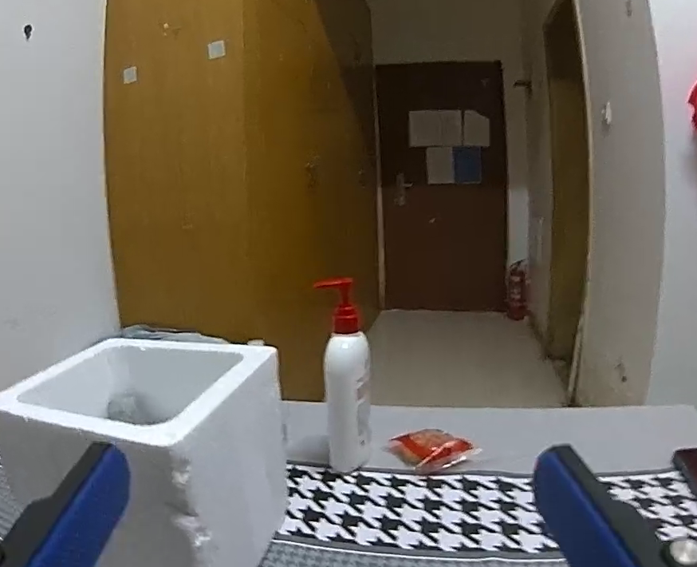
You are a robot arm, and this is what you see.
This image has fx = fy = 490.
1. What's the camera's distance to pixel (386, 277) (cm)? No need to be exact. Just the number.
409
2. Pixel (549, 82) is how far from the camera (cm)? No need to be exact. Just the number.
256
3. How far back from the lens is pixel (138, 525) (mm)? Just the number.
257
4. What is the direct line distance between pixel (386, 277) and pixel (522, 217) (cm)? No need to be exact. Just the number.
124
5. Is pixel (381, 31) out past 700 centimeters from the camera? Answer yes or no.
no
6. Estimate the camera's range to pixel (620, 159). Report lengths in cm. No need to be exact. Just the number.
152
